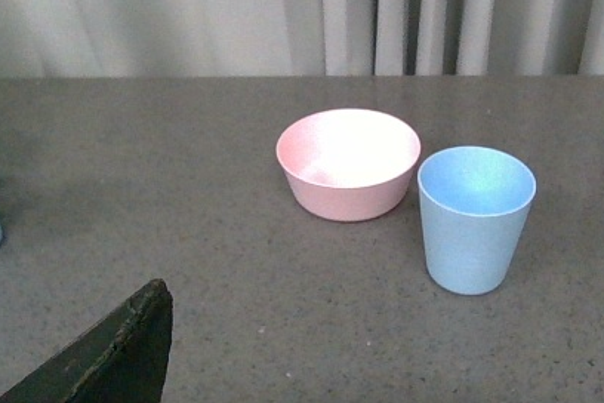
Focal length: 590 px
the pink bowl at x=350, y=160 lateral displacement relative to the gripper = Left by 2.3 cm.
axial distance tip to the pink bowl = 39.7 cm.
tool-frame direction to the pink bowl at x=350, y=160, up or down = Down.
